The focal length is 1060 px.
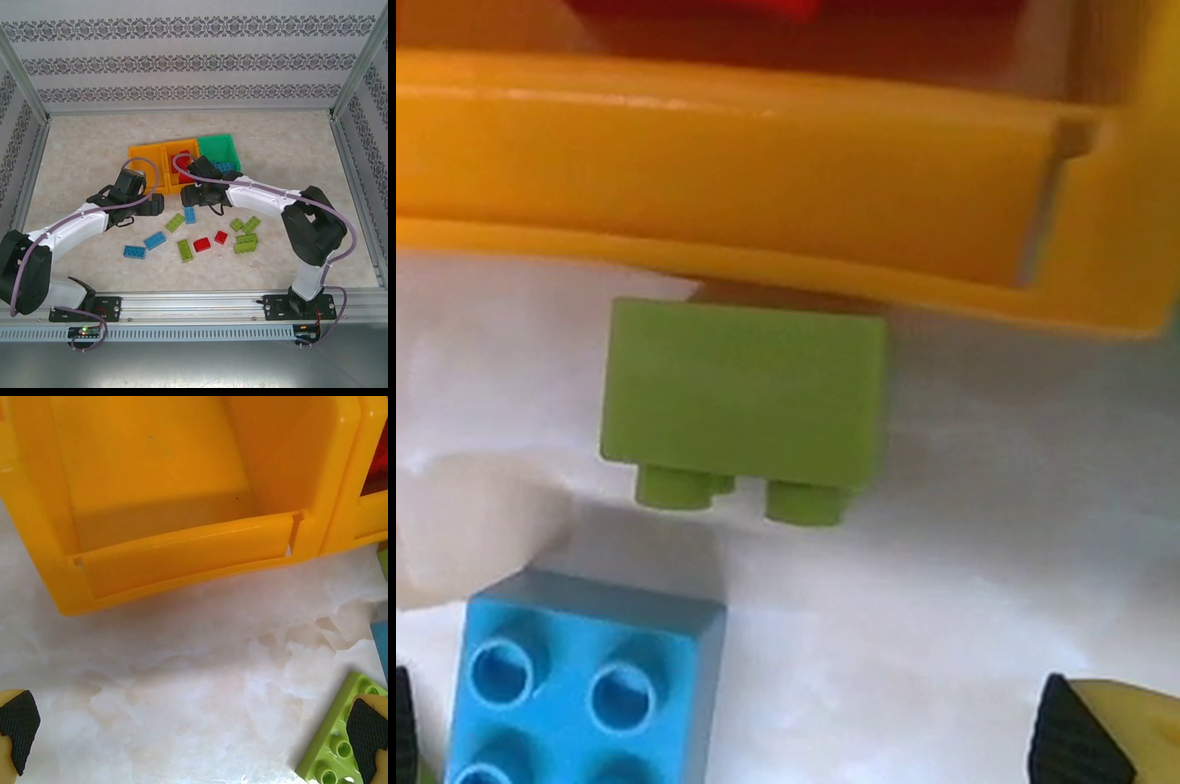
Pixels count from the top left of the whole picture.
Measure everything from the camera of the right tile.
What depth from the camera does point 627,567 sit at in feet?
0.508

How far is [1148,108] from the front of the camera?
9.8cm

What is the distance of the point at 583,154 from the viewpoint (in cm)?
11.4

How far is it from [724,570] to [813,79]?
0.244 ft

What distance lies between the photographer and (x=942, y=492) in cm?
14.9

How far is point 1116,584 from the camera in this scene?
0.146 metres

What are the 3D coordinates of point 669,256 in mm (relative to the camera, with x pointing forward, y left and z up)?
(120, 14, 16)

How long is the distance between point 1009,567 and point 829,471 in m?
0.041

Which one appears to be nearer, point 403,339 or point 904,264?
point 904,264

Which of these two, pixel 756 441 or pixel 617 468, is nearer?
pixel 756 441

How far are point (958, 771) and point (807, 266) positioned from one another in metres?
0.076

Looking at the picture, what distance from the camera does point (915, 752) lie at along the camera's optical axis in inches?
5.91

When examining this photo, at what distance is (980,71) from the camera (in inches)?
5.72

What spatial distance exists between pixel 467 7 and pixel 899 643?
0.112m

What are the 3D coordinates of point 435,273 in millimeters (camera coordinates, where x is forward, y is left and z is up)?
(157, 54, 18)

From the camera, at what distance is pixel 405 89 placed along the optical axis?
11.1 cm

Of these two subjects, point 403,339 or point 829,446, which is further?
point 403,339
